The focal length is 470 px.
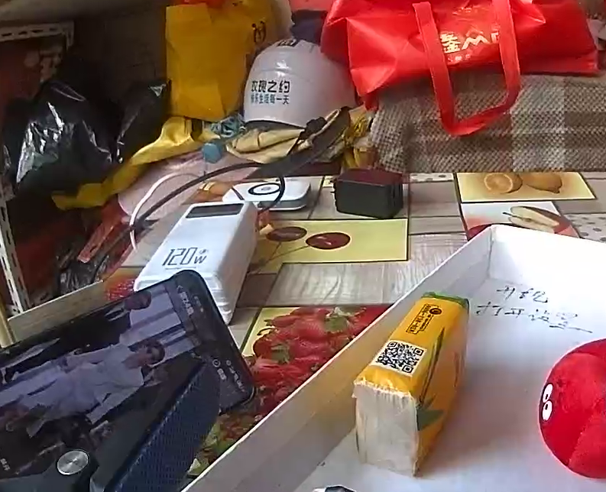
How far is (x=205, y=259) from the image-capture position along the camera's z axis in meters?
0.329

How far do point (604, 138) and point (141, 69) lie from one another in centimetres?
97.7

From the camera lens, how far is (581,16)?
56.5 centimetres

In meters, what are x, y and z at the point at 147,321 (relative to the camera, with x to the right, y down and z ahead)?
(-0.078, 0.036, 0.223)

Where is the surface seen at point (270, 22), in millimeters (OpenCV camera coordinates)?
(-84, -442, 873)

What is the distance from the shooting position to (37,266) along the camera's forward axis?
0.936 meters

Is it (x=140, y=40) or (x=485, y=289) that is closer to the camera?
(x=485, y=289)

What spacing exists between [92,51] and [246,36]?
1.471 ft

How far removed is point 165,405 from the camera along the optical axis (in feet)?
0.306

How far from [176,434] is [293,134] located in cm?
72.7

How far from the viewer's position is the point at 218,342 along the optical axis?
0.235m

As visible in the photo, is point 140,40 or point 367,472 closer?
point 367,472

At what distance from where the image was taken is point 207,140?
2.750 feet

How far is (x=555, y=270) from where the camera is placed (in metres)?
0.292

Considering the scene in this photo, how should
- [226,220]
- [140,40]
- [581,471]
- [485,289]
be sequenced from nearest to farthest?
[581,471]
[485,289]
[226,220]
[140,40]

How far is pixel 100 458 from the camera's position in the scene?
7.6 cm

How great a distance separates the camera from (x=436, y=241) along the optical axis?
40.6cm

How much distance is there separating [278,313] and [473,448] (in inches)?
6.86

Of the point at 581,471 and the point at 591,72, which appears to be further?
the point at 591,72

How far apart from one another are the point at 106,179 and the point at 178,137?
0.191 m

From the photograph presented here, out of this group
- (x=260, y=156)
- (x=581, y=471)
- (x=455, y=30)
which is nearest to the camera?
(x=581, y=471)

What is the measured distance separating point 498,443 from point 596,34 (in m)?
0.812

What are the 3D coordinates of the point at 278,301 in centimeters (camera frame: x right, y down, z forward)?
(-1.9, 4.0, 34.4)
